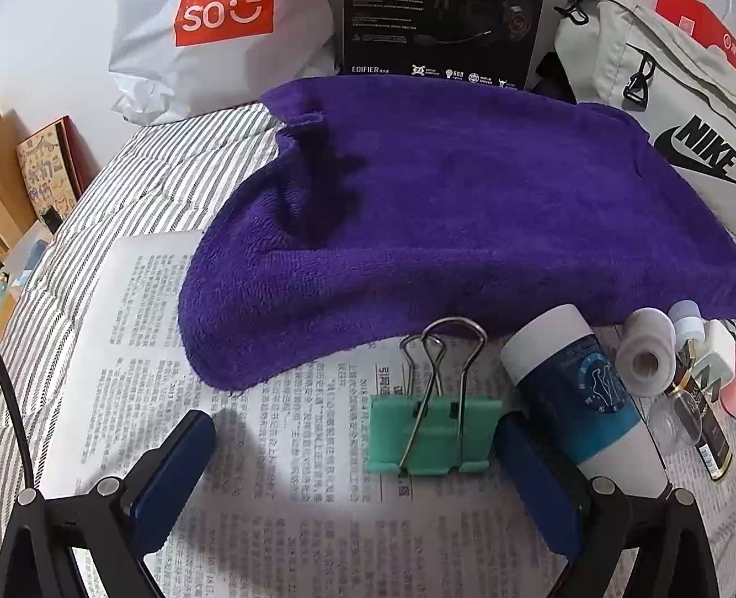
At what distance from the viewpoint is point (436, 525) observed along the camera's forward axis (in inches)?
3.52

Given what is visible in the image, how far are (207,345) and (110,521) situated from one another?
0.069m

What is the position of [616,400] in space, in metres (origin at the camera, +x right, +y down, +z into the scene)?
(0.078, 0.030, 0.081)

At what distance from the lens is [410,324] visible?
0.412 ft

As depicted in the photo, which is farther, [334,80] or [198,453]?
[334,80]

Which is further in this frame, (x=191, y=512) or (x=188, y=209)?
(x=188, y=209)

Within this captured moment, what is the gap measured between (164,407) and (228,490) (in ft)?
0.137

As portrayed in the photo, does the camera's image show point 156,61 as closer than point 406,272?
No

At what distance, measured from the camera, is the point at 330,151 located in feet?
0.669

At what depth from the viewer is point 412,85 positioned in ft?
0.753

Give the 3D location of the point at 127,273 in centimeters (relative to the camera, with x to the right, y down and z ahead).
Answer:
(-12.7, -1.5, 14.7)

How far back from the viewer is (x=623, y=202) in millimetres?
199

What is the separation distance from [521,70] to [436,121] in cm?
18.0

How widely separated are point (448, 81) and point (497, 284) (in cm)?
21.0

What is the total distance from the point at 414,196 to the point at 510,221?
0.180 feet

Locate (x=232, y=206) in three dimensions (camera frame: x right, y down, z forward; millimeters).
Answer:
(-51, -35, 116)

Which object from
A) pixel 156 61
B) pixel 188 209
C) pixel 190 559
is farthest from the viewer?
pixel 156 61

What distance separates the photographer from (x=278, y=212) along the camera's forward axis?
123 mm

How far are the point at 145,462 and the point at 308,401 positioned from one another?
61mm

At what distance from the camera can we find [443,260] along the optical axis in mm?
108

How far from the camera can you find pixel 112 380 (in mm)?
112

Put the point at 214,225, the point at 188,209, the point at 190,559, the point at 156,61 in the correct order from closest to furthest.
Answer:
1. the point at 190,559
2. the point at 214,225
3. the point at 188,209
4. the point at 156,61

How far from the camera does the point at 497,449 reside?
102mm
